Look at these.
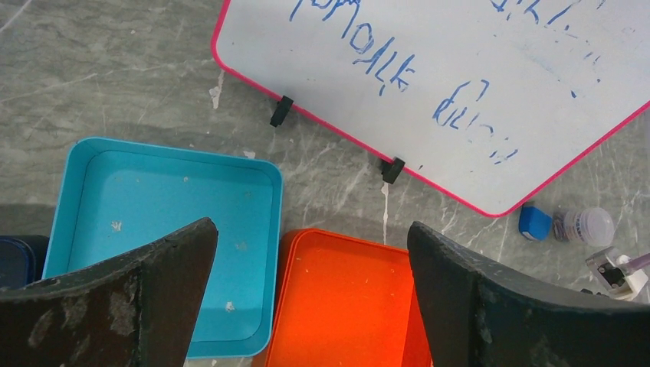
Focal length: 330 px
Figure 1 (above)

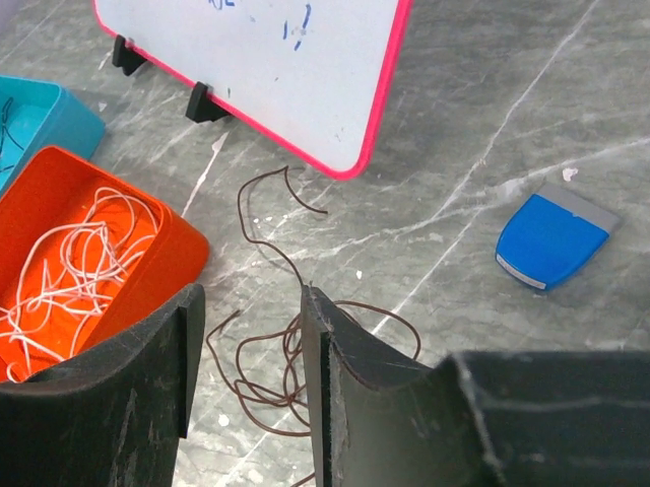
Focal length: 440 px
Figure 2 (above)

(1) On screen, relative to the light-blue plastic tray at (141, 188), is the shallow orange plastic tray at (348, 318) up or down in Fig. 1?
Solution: down
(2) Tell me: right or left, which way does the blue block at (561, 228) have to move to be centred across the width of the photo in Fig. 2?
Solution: left
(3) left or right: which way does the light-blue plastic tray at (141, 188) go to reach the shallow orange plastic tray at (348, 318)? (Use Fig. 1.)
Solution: right
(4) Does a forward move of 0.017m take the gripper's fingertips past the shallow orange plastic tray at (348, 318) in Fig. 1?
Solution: No
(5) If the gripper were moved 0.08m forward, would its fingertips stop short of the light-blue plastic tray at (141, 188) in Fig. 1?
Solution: Yes
